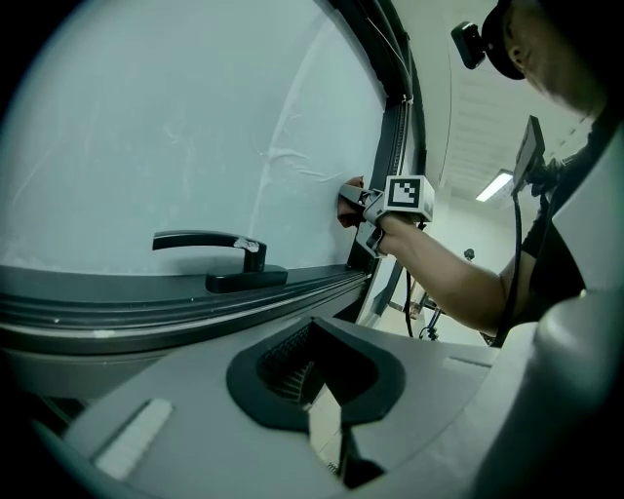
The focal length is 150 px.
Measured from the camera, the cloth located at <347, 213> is 31.8 cm away.
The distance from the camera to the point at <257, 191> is 20.1 cm.
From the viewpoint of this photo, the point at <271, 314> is 18.5 cm away.
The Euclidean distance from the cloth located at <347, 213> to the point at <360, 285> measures 27.1 cm.
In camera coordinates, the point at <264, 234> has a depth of 23.3 cm.
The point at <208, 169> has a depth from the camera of 14.0 cm.
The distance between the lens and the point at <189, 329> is 10.2 cm.
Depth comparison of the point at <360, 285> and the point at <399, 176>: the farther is the point at <360, 285>.
